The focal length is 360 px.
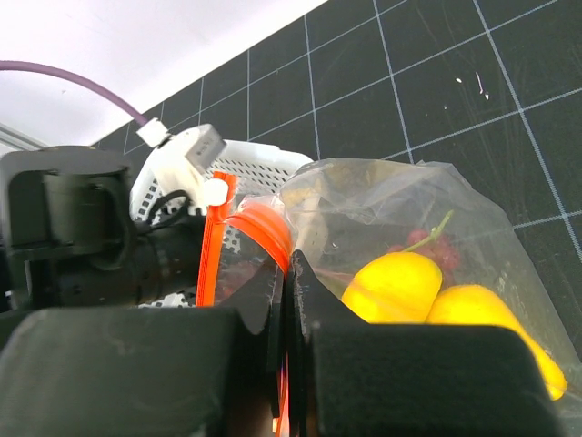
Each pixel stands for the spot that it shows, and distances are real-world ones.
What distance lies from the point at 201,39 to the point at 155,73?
0.12 meters

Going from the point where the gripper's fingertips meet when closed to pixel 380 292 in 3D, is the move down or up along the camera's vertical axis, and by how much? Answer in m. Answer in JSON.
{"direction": "down", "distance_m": 0.036}

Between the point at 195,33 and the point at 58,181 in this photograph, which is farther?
the point at 195,33

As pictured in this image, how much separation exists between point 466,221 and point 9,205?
32.9 centimetres

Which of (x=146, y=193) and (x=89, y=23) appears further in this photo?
(x=89, y=23)

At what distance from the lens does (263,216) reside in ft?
0.43

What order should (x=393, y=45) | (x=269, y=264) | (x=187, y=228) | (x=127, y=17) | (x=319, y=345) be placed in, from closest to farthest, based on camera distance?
1. (x=319, y=345)
2. (x=269, y=264)
3. (x=187, y=228)
4. (x=393, y=45)
5. (x=127, y=17)

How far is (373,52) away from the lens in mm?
445

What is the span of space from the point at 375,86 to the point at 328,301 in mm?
389

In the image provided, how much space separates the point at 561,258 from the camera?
0.27 meters

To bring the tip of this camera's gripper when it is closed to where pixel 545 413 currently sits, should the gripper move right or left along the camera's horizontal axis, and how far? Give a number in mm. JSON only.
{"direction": "right", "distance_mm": 24}

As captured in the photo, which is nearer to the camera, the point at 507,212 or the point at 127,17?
the point at 507,212

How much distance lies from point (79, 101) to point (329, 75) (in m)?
0.54

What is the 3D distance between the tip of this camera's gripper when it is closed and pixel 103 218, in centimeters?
13.3

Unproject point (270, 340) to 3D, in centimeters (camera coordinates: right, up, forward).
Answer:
(-0.4, -2.5, 7.2)

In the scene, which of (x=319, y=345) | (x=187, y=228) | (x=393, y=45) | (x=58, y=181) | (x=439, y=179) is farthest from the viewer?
(x=393, y=45)

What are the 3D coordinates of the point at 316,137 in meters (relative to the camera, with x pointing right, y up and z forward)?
(0.031, 0.100, 0.446)

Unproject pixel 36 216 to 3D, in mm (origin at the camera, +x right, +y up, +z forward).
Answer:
(-145, 1, 200)

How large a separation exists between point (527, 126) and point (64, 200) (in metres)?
0.37

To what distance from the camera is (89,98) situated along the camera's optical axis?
27.78 inches

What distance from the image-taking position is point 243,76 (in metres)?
0.57

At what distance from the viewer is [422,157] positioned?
1.187 feet

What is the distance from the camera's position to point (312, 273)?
0.12 meters

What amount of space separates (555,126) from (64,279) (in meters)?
0.40

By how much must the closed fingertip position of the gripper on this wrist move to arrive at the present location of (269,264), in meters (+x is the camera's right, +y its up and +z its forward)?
(-0.005, 0.002, -0.026)

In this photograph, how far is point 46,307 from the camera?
21.2 centimetres

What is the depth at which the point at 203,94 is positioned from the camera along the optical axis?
24.36 inches
